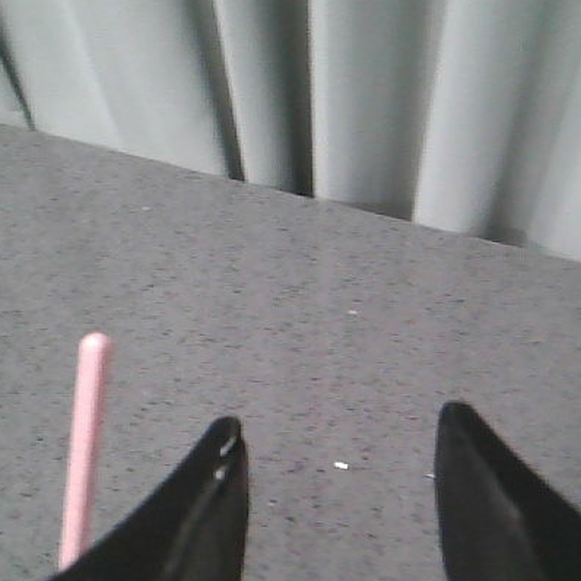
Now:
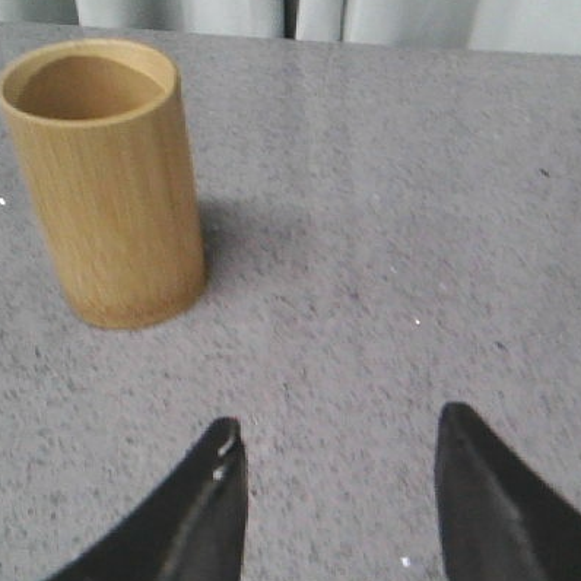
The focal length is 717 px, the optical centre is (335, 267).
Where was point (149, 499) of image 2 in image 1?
on the gripper
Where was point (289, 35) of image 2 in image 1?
out of view
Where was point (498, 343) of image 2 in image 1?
out of view
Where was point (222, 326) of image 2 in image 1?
out of view
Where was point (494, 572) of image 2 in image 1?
on the gripper
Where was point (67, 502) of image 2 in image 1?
out of view
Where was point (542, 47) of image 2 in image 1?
out of view
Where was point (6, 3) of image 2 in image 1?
[338, 185]
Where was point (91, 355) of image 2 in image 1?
out of view
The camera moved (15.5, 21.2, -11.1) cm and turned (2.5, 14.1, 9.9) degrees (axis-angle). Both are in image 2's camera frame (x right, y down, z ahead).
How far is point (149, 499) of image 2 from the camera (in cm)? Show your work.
In image 1: it moves with the camera, so can't triangulate
Depth ~ 8.6 cm
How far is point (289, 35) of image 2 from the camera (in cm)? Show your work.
In image 1: out of view, so can't triangulate
Depth ~ 66.4 cm
